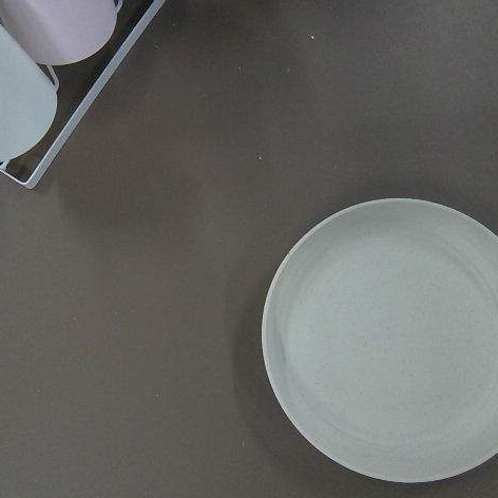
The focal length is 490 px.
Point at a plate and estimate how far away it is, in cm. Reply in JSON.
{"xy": [391, 338], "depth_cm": 37.1}
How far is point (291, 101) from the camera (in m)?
0.401
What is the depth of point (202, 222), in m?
0.393
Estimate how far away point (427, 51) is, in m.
0.399
